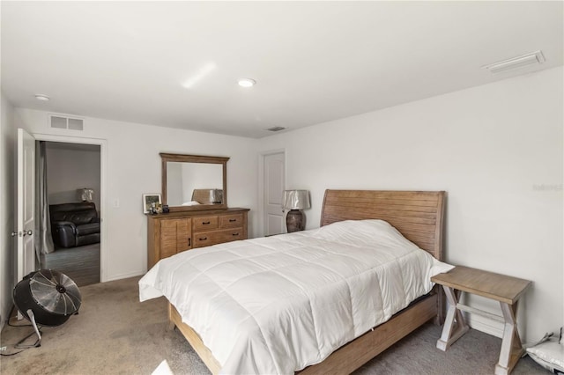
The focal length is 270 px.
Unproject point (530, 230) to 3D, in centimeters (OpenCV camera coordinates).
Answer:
(211, 36, 228)

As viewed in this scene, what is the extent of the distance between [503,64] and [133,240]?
4735 millimetres

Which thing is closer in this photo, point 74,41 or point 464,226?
point 74,41

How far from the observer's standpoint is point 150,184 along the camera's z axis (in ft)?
13.7

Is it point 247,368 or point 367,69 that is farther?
point 367,69

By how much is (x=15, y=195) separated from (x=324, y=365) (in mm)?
3745

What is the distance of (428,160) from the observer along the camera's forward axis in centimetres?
292

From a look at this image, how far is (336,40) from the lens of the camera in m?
1.72

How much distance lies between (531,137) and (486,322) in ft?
5.62

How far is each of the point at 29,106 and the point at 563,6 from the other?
4741 mm

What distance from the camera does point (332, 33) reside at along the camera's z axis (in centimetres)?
165

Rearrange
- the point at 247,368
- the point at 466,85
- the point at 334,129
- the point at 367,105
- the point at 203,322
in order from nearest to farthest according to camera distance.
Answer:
the point at 247,368 → the point at 203,322 → the point at 466,85 → the point at 367,105 → the point at 334,129

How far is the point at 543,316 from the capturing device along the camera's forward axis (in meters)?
2.22

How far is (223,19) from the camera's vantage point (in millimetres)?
1495

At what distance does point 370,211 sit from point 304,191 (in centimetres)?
119

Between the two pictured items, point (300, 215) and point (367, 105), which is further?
point (300, 215)

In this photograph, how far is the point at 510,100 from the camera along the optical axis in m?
2.37

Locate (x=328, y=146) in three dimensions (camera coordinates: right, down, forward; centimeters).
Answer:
(69, -61, 402)

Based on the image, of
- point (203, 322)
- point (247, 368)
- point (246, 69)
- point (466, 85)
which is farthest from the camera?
point (466, 85)

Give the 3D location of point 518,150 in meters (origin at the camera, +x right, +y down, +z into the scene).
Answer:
(2.06, -0.32, 2.34)

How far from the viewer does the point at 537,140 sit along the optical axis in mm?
2244

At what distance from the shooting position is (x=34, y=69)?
211 centimetres

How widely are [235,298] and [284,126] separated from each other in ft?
10.3
